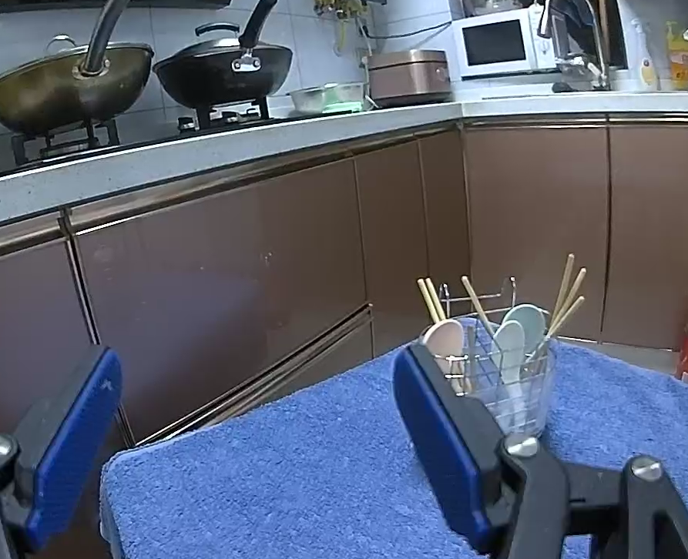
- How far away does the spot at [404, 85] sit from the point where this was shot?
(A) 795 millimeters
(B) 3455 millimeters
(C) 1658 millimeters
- C
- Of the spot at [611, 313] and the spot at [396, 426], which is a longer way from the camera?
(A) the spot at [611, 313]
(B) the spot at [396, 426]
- A
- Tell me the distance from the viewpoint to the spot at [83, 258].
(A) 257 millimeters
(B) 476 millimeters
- B
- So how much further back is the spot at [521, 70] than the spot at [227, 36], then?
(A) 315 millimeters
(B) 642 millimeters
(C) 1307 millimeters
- B
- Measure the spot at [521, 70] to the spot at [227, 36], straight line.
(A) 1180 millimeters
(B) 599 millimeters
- A
